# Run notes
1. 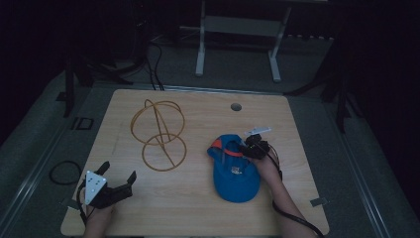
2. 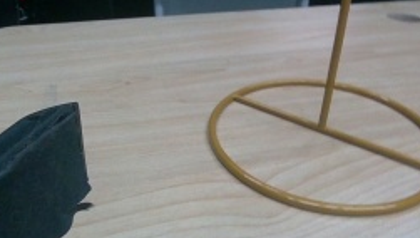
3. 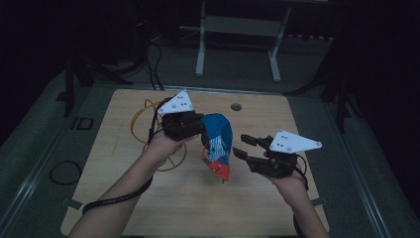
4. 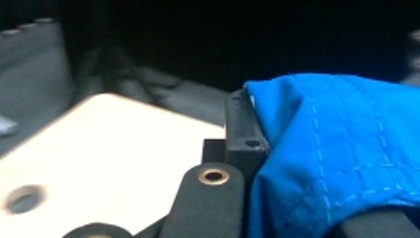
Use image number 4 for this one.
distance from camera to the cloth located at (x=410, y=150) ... 7.1 cm
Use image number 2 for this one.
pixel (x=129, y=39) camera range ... 42.3 cm
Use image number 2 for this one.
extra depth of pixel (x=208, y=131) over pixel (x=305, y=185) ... 4.9 cm
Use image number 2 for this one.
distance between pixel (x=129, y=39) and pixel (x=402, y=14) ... 40.6 cm
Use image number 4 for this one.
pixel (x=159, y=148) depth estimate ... 54.8 cm
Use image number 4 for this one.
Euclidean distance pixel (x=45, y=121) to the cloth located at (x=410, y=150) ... 170.7 cm
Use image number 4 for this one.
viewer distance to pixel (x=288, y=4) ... 140.6 cm
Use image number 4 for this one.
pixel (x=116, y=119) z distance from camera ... 60.3 cm
